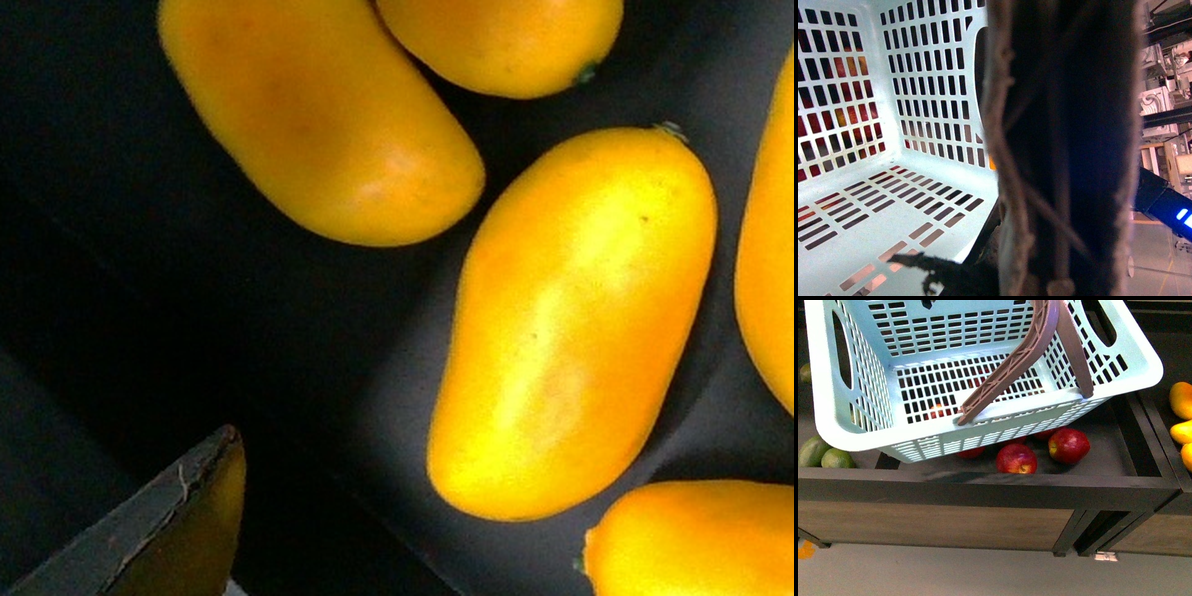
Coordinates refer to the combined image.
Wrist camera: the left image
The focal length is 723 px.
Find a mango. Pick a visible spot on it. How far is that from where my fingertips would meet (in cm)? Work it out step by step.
Where the fingertips would meet: at (537, 458), depth ≈ 10.0 cm
Mango: at (574, 321), depth ≈ 17.8 cm
Forward = object depth - fingertip depth = 17.8 - 10.0 = 7.8 cm
Right of the fingertips ≈ 1.5 cm
Down from the fingertips ≈ -1.6 cm
Distance = sqrt(forward^2 + right^2 + down^2) = sqrt(7.8^2 + 1.5^2 + (-1.6)^2) = 8.1 cm
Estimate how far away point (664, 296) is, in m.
0.179
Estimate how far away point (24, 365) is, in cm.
23.2
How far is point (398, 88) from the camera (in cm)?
20.6
